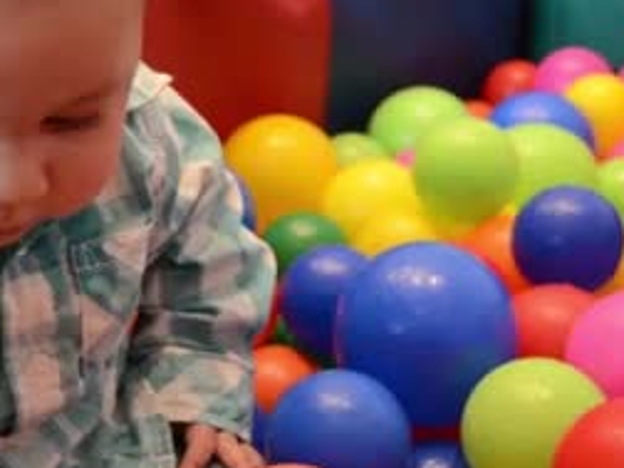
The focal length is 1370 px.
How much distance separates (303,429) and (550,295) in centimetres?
28

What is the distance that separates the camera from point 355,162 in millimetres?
1522

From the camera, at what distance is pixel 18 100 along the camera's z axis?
0.60 m

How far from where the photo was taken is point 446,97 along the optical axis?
161 centimetres

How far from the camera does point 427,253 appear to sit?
3.45 ft

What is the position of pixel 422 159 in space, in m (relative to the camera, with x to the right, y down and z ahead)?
(0.10, -0.07, 1.31)

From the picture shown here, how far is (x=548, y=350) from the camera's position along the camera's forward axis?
110cm

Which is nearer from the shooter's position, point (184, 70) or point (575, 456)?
point (575, 456)

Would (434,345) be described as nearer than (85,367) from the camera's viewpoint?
No

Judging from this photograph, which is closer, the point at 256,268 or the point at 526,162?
the point at 256,268

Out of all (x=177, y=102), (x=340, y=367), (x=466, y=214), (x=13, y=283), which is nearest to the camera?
(x=13, y=283)

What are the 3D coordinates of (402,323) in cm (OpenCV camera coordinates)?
(7, 6, 102)

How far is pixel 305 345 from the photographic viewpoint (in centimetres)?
122

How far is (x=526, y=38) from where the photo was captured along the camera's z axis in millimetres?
1889

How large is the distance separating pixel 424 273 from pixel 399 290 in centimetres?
2

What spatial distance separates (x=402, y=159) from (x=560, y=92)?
0.86 ft

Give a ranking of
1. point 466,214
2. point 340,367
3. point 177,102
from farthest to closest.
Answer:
point 466,214
point 340,367
point 177,102

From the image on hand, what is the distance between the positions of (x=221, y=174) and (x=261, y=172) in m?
0.48

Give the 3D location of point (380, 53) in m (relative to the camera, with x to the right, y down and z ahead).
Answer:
(0.08, -0.22, 1.67)

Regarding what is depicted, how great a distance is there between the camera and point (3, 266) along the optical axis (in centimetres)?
76

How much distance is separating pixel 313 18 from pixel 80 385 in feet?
2.64

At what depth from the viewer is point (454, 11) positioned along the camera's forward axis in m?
1.75

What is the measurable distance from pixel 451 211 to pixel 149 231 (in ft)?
1.73
